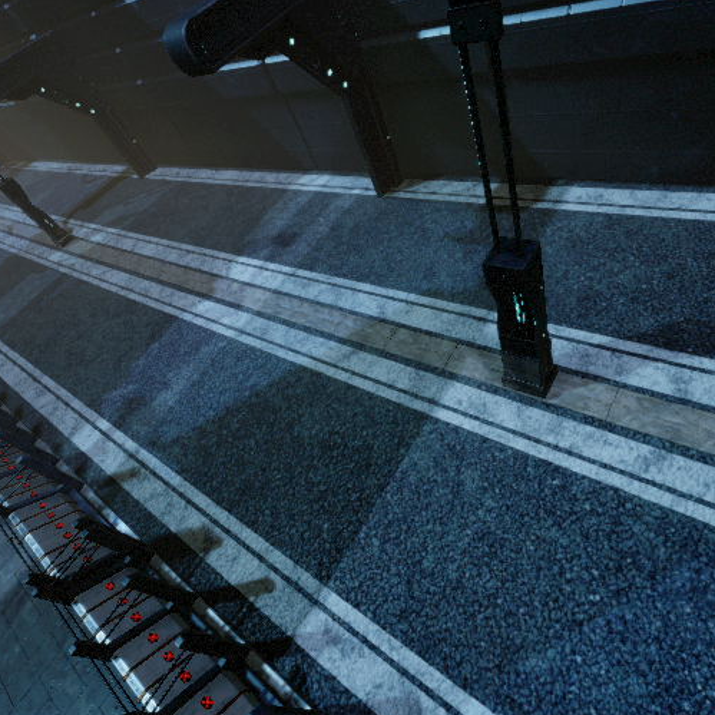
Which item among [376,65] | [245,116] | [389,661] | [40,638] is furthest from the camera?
[245,116]

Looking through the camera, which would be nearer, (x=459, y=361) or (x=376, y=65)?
(x=459, y=361)

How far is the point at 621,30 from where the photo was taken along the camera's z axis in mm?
6676

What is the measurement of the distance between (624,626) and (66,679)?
24.0 ft

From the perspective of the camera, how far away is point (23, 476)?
8.95 m

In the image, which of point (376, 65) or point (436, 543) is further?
point (376, 65)

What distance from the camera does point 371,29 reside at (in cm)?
895

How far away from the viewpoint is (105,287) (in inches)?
545

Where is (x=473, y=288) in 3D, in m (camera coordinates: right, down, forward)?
(2.15, -1.26, 8.34)

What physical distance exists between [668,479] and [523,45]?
23.3 feet

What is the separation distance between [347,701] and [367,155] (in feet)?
33.3

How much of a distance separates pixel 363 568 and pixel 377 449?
1714 mm

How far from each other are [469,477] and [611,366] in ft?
8.55

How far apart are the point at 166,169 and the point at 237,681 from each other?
1805 cm

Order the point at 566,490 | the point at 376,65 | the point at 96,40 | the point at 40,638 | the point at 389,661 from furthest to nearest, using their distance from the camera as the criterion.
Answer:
the point at 96,40 → the point at 376,65 → the point at 40,638 → the point at 566,490 → the point at 389,661

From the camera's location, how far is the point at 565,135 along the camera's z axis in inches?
336

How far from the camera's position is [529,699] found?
453cm

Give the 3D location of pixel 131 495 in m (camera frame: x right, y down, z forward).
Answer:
(-4.00, 2.45, 8.29)

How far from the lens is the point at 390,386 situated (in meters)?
7.66

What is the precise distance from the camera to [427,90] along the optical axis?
950cm

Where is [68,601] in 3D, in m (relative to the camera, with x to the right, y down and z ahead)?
(-3.93, 3.33, 6.39)

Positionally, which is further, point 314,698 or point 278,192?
point 278,192

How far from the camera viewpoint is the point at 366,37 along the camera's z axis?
9.39m
